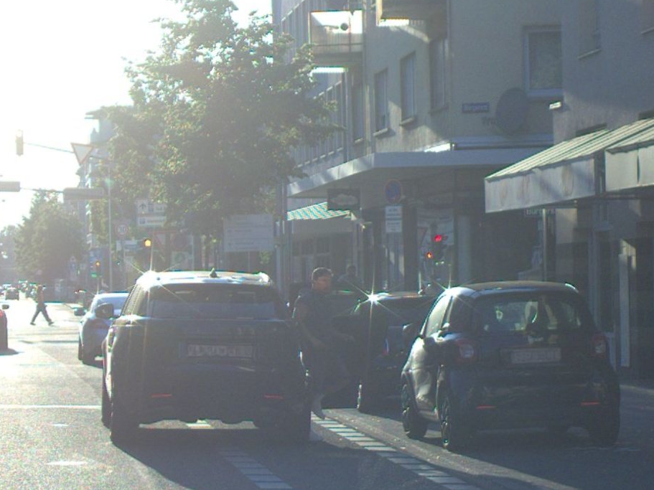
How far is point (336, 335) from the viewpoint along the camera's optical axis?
24292 mm

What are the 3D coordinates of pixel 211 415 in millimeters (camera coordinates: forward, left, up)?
(23326, 1100, -1614)

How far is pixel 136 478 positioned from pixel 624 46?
18844 millimetres

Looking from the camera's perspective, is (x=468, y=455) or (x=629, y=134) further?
(x=629, y=134)

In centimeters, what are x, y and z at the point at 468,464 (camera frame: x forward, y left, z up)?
(2195, -126, -194)

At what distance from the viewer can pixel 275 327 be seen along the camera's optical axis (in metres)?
22.8

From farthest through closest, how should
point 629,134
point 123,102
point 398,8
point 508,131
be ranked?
point 123,102 → point 398,8 → point 508,131 → point 629,134

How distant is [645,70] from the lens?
35637 mm

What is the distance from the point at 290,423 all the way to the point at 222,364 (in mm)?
1335

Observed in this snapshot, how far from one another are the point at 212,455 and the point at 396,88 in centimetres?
3836

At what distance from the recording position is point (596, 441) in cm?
2401

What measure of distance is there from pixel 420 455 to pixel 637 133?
509 inches

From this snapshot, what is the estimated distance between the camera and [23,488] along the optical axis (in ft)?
60.7

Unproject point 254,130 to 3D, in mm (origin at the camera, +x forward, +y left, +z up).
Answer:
(49885, 1472, 2296)

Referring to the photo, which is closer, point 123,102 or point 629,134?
point 629,134

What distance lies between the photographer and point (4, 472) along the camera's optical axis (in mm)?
19919

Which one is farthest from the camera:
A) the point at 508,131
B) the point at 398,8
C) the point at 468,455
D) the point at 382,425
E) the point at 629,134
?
the point at 398,8

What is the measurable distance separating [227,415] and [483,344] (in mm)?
2496

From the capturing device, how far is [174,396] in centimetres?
2264

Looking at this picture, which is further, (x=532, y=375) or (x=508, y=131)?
(x=508, y=131)

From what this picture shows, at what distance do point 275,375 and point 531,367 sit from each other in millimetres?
2374

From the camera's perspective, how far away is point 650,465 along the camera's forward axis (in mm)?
21038

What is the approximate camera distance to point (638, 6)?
35.8m
